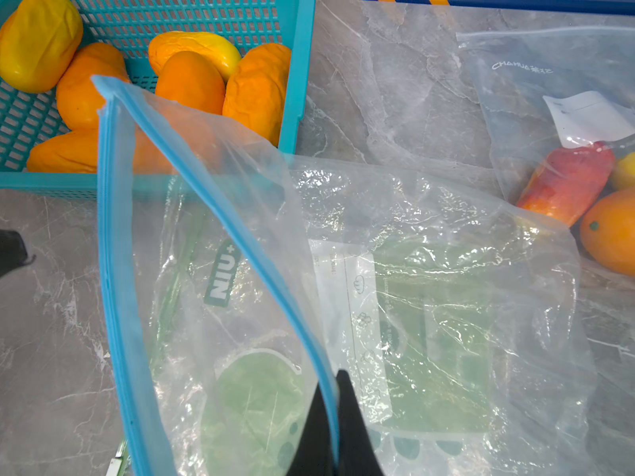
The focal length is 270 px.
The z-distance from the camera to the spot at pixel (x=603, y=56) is 316 mm.
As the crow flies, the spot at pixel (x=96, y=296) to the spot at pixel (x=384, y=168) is 336 mm.
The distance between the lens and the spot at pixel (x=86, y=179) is 220 mm.
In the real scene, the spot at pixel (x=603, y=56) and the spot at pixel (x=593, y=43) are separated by 22 mm, point to point.
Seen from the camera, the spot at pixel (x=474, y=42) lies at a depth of 346 mm.
